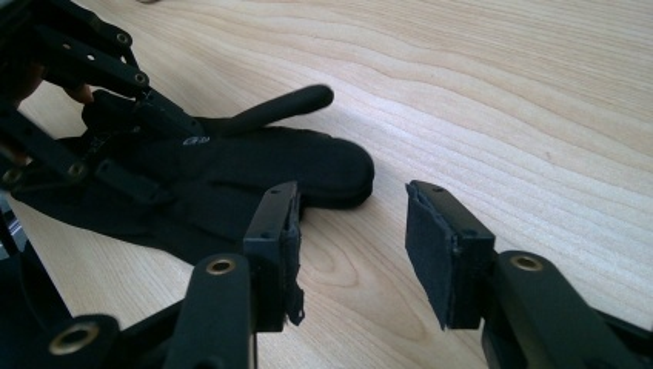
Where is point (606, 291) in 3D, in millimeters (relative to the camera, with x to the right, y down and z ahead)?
(112, 43, 132)

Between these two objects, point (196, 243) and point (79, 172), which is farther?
point (196, 243)

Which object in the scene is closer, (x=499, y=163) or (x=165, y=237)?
(x=499, y=163)

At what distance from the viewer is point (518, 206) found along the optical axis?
15.4 centimetres

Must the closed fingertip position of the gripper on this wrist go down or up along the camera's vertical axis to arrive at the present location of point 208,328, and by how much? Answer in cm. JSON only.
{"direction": "down", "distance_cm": 1.7}

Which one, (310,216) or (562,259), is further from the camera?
(310,216)

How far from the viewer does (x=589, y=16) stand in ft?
0.609

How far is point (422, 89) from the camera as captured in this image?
0.195 meters

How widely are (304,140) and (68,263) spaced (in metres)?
0.170

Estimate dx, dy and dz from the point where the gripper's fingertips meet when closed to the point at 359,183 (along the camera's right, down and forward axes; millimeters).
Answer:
(8, -7, 58)

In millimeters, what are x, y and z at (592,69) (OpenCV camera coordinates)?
(138, -59, 172)

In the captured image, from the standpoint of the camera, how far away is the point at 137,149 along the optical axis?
8.21 inches

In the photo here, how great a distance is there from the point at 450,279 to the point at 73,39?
0.652 ft

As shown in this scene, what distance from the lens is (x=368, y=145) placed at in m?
0.189

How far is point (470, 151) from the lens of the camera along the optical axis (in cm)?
17.1

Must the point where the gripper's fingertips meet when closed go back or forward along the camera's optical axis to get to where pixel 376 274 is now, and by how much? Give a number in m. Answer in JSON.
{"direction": "forward", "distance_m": 0.046}

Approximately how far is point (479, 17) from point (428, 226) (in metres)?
0.181

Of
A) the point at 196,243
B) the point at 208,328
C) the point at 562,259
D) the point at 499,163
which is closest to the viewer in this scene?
the point at 208,328

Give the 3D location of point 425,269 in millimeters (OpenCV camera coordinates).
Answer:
(26, 22, 86)

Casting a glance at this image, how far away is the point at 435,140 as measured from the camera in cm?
17.9

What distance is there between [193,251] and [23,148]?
0.089m

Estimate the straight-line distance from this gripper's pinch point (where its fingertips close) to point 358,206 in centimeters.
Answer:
6.3

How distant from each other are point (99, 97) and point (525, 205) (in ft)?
0.808

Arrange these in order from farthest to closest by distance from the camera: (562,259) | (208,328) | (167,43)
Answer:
(167,43) > (562,259) > (208,328)

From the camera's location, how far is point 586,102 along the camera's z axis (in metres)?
0.166

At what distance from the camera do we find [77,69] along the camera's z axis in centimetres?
16.9

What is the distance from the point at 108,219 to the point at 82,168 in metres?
0.057
